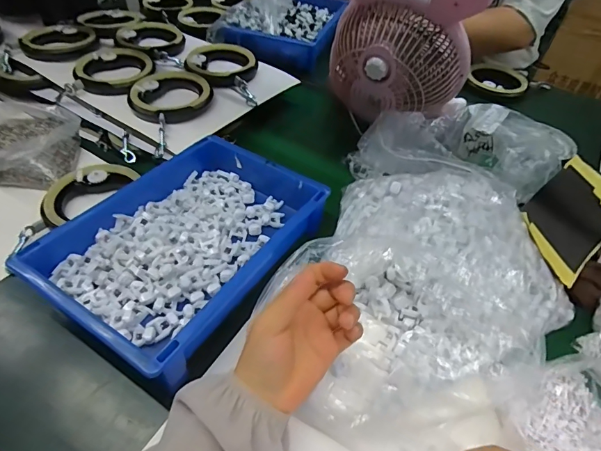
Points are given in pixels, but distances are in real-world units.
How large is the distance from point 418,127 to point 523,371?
34.9 centimetres

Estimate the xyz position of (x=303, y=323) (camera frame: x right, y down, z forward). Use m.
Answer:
(0.003, 0.083, 0.341)

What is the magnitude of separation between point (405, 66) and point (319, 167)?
0.978ft

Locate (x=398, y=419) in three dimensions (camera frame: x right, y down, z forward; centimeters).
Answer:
(9.1, 18.0, 37.5)

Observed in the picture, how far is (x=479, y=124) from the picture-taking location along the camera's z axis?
1.961 feet

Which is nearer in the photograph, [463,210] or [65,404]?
[65,404]

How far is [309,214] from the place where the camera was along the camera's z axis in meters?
0.492

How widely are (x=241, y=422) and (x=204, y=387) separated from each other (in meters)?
0.047

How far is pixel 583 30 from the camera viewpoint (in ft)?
6.667

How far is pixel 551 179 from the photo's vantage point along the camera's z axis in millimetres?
521

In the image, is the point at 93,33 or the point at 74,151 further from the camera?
the point at 93,33

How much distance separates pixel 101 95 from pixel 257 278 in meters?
0.455

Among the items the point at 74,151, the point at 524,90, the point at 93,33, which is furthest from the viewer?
the point at 524,90

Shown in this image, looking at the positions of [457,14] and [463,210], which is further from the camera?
[457,14]

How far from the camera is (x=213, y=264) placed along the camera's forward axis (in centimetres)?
46.0

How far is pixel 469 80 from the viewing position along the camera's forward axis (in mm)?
833

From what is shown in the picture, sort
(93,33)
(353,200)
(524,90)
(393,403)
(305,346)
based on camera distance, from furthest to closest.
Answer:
(524,90) > (93,33) > (353,200) > (393,403) > (305,346)

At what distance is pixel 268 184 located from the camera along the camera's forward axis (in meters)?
0.566

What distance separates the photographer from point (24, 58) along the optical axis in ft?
2.358

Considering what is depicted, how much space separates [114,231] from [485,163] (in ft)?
1.748

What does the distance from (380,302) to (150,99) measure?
0.491 meters

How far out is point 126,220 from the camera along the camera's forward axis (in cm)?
48.4

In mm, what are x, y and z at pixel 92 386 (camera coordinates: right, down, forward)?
(-203, 157, 393)
